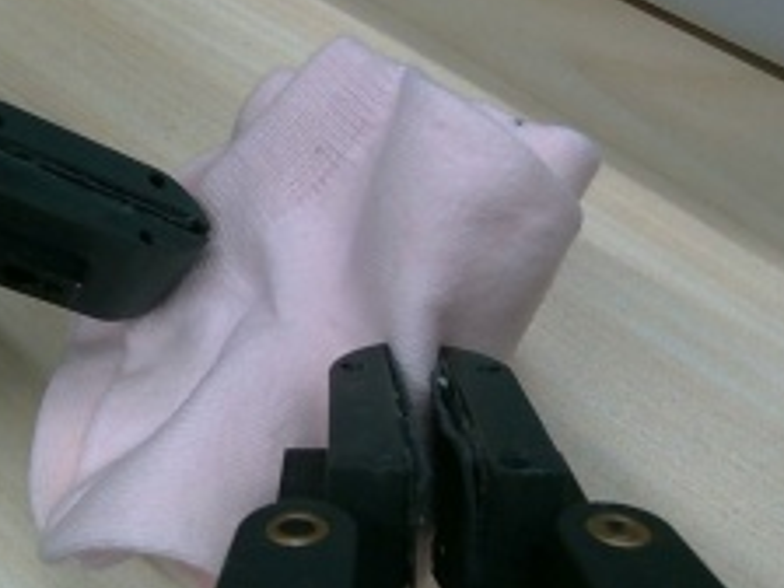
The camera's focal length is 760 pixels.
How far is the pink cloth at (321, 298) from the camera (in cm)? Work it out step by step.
Real span ≈ 6.6 cm
Edge pixels: (143, 552), (461, 100)
Span in the image = √((461 - 143)² + (552 - 100)²) = 553 px
Depth = focal length · real span / span in the image = 760 · 6.6 / 553 = 9.1 cm
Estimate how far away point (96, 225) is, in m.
0.12
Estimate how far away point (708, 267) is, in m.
0.15
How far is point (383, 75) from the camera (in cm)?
10.2
